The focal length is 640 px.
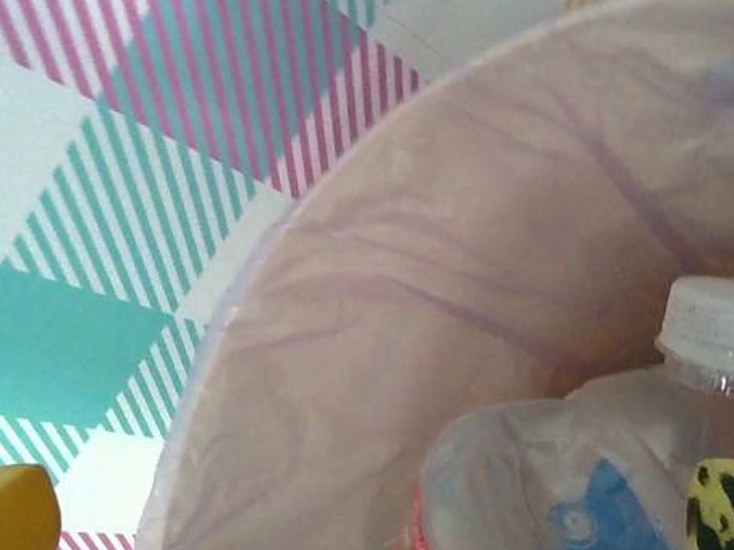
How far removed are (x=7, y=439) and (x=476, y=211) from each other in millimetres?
279

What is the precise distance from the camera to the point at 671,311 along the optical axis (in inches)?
6.67

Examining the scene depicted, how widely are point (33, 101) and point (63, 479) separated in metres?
0.231

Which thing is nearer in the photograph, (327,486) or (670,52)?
(670,52)

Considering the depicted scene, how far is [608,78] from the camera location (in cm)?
16.6

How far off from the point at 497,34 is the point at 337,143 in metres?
0.099

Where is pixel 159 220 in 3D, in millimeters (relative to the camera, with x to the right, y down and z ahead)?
(-99, -26, 300)

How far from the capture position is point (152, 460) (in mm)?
394

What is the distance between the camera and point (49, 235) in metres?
0.279

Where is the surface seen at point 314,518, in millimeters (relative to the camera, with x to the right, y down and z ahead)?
(-19, 86, 227)

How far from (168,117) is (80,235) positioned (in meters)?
0.069

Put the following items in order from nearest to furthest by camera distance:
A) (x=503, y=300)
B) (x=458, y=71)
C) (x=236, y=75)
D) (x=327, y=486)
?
(x=458, y=71) < (x=327, y=486) < (x=503, y=300) < (x=236, y=75)

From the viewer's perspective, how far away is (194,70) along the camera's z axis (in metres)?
0.265

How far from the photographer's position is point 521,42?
163mm

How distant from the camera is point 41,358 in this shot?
31.5 centimetres

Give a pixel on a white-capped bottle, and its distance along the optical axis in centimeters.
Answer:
(723, 335), 15.6 centimeters

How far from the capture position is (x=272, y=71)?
280 millimetres

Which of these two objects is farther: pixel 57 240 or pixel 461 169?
pixel 57 240
